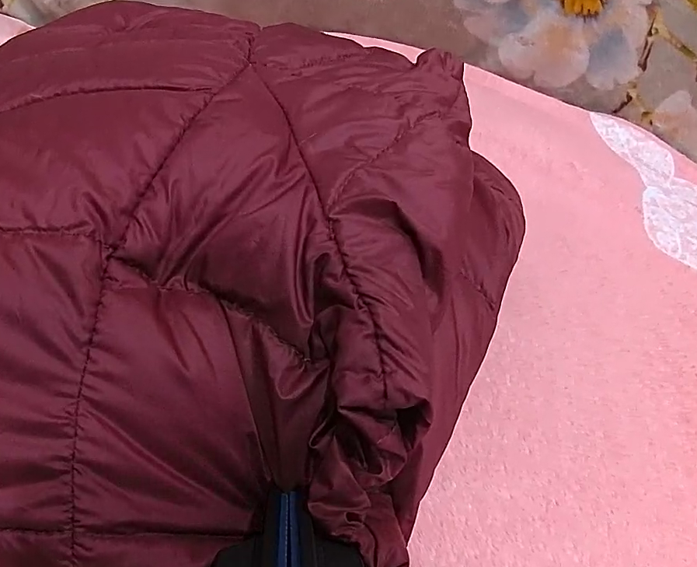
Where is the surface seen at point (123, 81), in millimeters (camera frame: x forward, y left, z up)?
(125, 64, 64)

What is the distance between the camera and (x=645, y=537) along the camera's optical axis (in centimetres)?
12.2

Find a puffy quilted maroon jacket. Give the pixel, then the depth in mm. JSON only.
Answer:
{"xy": [41, 299], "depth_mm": 79}

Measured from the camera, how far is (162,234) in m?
0.093

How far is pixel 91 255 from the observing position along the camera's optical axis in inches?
3.40

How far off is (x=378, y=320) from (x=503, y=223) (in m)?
0.083

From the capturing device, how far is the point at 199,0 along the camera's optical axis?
1.517 ft

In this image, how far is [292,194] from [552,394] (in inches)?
4.86

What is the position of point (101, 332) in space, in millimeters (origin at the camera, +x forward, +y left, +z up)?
(82, 46, -8)

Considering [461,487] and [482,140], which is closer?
[461,487]

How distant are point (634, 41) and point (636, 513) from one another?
50.7 cm

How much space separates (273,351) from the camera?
0.091m

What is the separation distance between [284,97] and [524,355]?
0.421 ft

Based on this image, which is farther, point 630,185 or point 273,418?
point 630,185

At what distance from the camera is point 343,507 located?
0.287 feet

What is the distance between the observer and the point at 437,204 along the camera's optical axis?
0.113 meters

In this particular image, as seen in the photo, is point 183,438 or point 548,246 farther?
point 548,246

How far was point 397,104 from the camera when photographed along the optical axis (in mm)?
139
